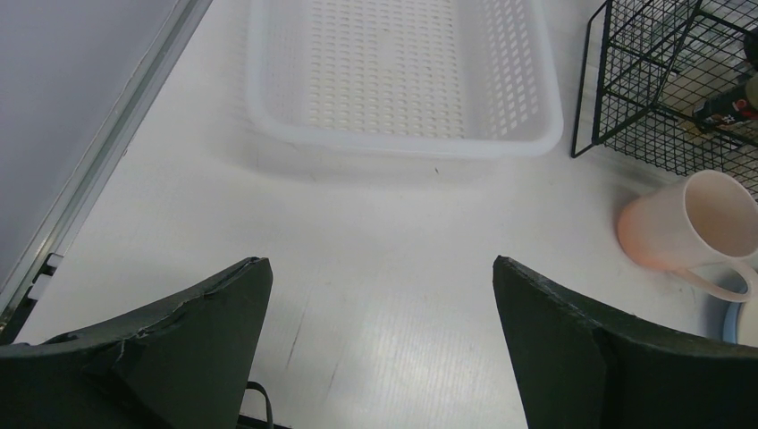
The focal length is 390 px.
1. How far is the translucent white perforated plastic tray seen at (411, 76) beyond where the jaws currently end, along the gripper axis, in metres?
around 0.333 m
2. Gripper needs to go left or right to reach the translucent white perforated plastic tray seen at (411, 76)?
right
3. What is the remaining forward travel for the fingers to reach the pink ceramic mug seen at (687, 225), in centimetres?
around 13.5 cm
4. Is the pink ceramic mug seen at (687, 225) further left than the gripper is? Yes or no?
no
